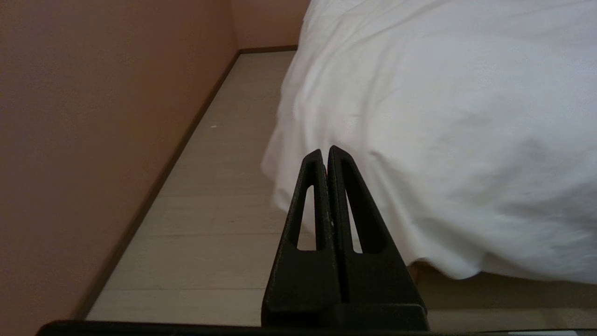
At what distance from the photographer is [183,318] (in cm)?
81.5

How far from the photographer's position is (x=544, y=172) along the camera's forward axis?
13.57 inches

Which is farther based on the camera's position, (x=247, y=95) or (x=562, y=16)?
(x=247, y=95)

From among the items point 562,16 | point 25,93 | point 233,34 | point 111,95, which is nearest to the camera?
point 562,16

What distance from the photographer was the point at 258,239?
3.308 feet

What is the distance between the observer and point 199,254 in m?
0.978

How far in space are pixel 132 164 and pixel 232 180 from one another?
0.374 metres

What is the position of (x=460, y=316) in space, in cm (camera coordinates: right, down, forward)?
(40.6, 35.6, 74.9)

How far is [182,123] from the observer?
1.497 metres

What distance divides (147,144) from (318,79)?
0.983 metres

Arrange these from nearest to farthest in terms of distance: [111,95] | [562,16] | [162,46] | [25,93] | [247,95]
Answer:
1. [562,16]
2. [25,93]
3. [111,95]
4. [162,46]
5. [247,95]

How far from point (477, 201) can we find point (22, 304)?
93.4 centimetres

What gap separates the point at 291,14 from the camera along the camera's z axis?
2462 mm

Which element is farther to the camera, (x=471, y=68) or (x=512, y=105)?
(x=471, y=68)

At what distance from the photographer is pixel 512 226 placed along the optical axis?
0.372m

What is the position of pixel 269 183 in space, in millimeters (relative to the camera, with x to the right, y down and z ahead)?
(-115, 39, 1220)

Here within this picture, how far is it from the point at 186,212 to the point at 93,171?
342 mm

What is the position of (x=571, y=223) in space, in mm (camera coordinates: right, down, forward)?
(333, 60, 364)

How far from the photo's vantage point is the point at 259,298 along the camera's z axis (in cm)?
84.0

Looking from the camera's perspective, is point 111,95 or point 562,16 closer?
point 562,16

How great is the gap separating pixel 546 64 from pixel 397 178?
9.57 inches

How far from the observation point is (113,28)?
3.323 ft

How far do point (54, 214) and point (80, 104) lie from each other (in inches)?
12.59
